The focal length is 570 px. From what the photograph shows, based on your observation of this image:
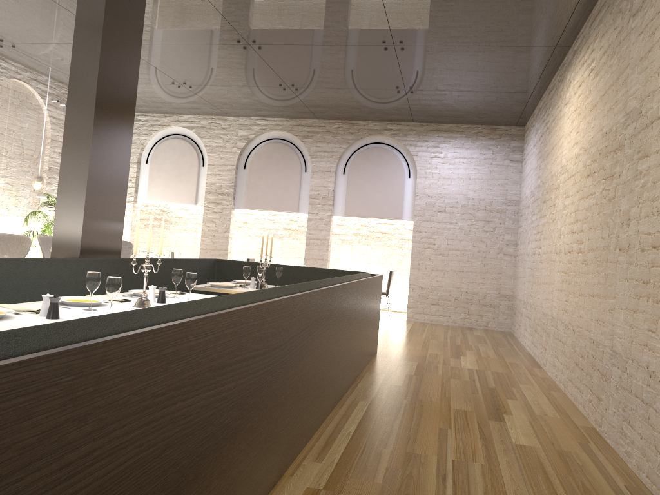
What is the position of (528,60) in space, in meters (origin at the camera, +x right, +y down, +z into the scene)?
(2.54, -2.08, 7.31)

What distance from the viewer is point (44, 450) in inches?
46.8

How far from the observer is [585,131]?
5.68 m

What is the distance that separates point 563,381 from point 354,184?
639 centimetres

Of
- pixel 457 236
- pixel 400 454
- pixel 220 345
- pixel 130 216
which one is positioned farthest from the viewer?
pixel 130 216

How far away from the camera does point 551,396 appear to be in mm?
5534

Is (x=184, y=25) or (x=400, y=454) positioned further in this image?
(x=184, y=25)

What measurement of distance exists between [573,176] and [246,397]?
15.9ft

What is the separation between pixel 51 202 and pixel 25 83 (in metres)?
2.02

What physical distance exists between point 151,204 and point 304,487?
1182 cm

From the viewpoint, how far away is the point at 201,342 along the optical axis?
6.31ft

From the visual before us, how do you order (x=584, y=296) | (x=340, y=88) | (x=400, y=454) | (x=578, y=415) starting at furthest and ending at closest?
(x=340, y=88)
(x=584, y=296)
(x=578, y=415)
(x=400, y=454)

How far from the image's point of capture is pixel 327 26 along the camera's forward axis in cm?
674

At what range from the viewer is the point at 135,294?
175 inches

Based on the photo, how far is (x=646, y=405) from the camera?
347cm

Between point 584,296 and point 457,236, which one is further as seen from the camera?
point 457,236

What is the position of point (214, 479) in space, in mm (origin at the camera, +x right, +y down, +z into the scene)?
(-430, 951, 2124)

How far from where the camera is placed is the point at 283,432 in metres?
3.04

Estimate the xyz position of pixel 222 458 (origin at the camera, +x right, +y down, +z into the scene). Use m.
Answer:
(-0.41, 0.90, 2.19)

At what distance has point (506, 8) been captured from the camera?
587cm

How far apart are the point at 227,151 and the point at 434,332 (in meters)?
5.67

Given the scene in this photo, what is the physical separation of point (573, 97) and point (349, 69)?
318 centimetres

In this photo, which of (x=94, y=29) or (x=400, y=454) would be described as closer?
(x=400, y=454)
